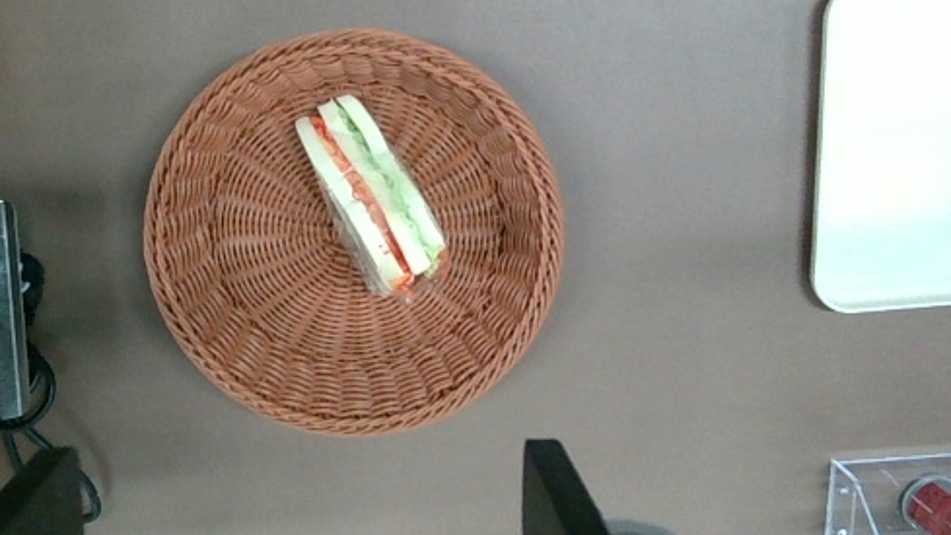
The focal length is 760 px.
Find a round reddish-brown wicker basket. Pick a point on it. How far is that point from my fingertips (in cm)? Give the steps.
Where the fingertips would meet: pixel (352, 440), depth ≈ 16.3 cm
Round reddish-brown wicker basket: pixel (201, 286), depth ≈ 55.6 cm
Ahead = object depth - fingertip depth = 55.6 - 16.3 = 39.3 cm
Right of the fingertips ≈ -14.0 cm
Down from the fingertips ≈ 1.3 cm
Distance = √(ahead² + right² + down²) = √(39.3² + (-14.0)² + 1.3²) = 41.7 cm
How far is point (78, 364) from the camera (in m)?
0.59
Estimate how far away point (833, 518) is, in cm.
65.2
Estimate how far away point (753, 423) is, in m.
0.63
